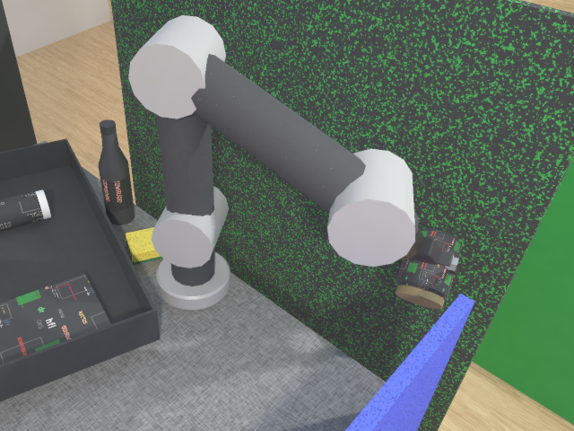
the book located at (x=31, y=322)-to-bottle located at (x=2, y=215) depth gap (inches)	7
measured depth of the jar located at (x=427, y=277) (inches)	34
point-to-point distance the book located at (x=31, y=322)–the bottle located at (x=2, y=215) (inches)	11
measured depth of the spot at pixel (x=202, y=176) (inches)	32
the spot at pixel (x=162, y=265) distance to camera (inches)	39
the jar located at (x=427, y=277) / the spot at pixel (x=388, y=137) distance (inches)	11
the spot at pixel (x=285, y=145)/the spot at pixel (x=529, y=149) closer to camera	spot at pixel (x=285, y=145)
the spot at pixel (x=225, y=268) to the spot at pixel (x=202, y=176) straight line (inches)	10
